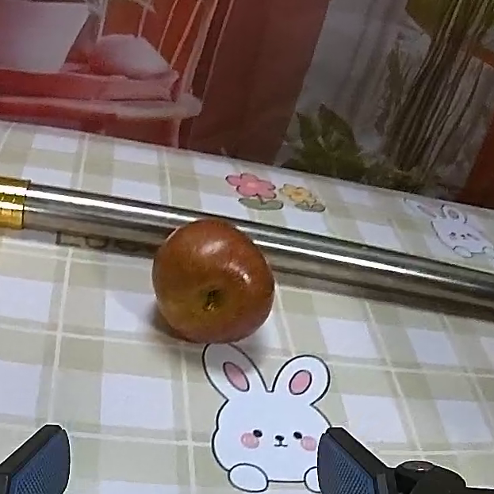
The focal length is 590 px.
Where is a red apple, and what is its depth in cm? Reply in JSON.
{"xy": [212, 279], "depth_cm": 30.9}
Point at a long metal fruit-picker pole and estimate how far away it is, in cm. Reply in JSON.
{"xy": [13, 204], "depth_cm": 36.9}
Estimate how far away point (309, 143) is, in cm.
82.1
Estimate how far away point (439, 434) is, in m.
0.33
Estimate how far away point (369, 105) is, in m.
0.79
